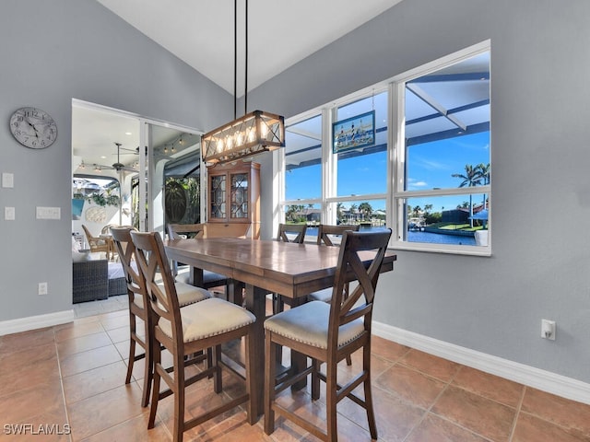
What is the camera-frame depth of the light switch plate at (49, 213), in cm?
290.8
